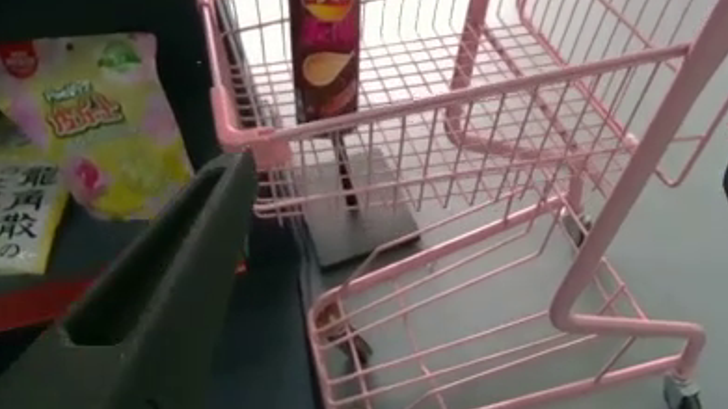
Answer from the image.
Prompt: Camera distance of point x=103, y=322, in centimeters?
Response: 8.5 centimeters, roughly.

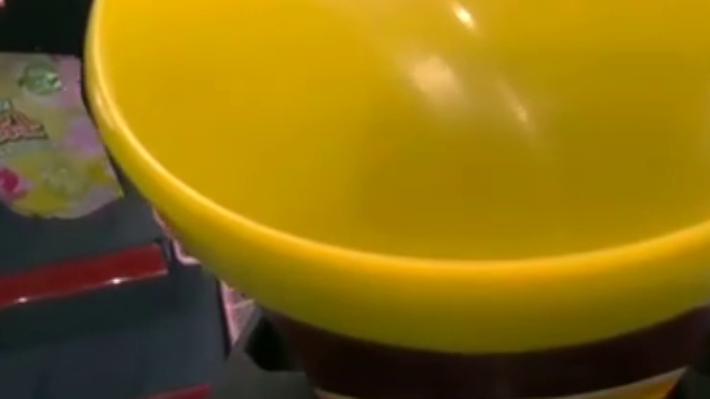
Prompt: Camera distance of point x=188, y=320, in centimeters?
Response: 112.7 centimeters, roughly.

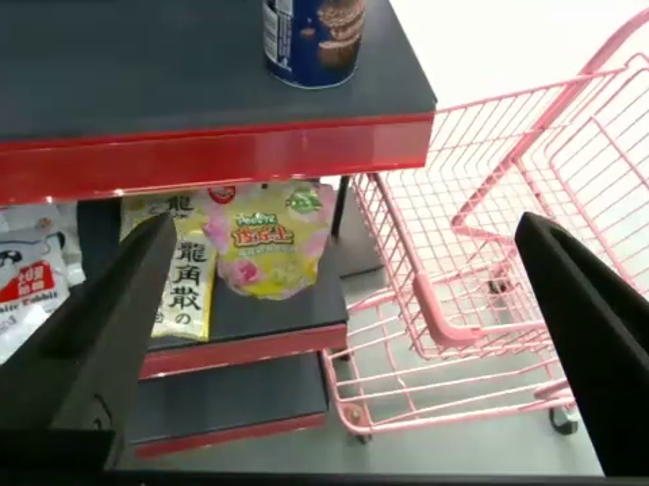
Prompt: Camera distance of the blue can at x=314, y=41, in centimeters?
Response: 26.5 centimeters, roughly.

